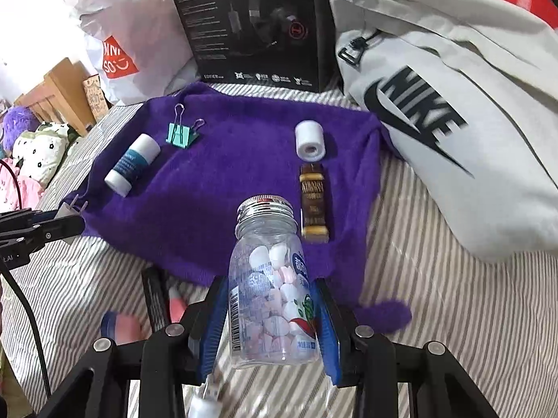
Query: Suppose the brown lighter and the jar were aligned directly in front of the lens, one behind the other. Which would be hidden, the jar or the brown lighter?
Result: the brown lighter
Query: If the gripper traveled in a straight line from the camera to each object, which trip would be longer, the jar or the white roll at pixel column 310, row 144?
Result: the white roll
